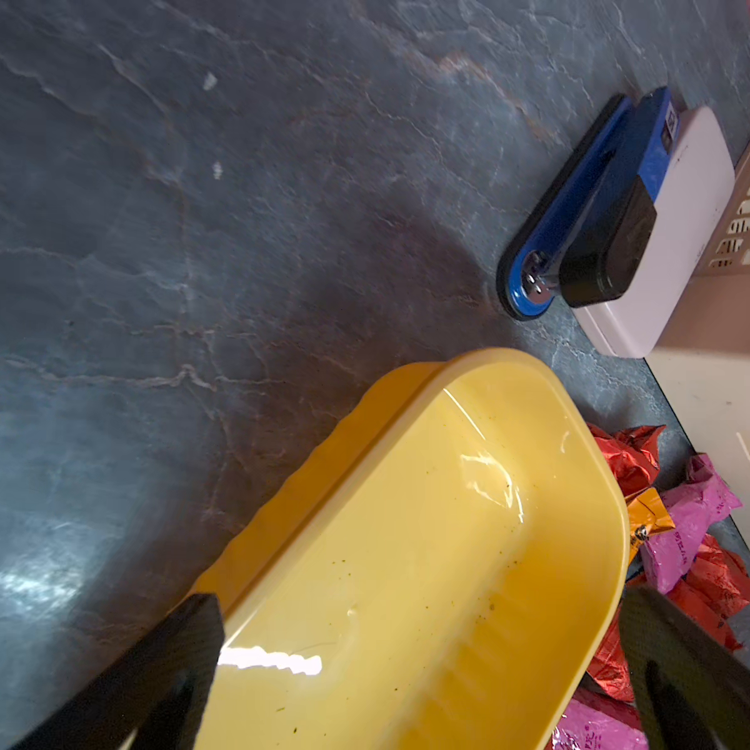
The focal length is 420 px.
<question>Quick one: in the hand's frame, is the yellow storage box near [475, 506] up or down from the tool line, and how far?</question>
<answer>It's 0.083 meters down in the gripper's frame.</answer>
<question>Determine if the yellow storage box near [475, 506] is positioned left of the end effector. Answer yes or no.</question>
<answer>no</answer>
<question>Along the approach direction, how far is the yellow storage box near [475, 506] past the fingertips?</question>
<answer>0.118 meters more.</answer>
